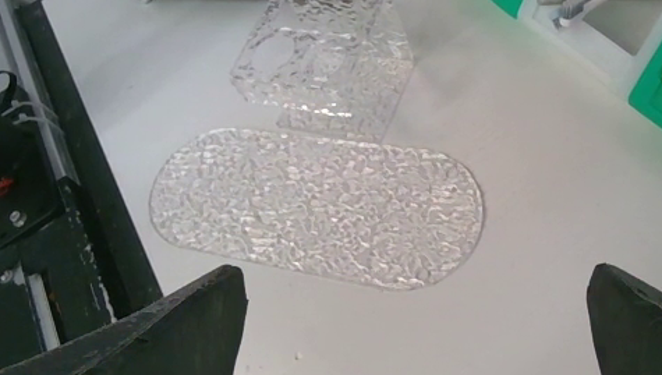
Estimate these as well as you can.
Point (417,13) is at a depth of 55.6 centimeters.
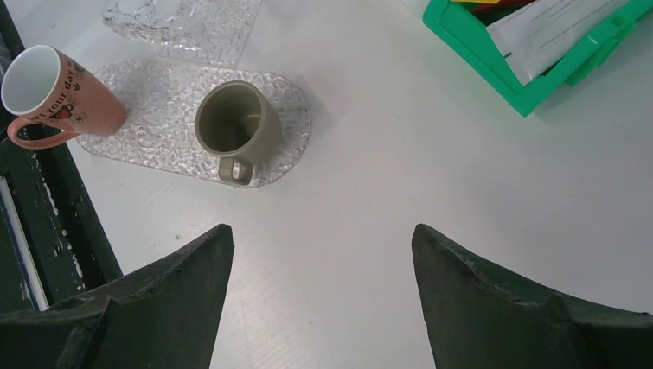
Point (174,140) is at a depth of 38.7 centimeters.
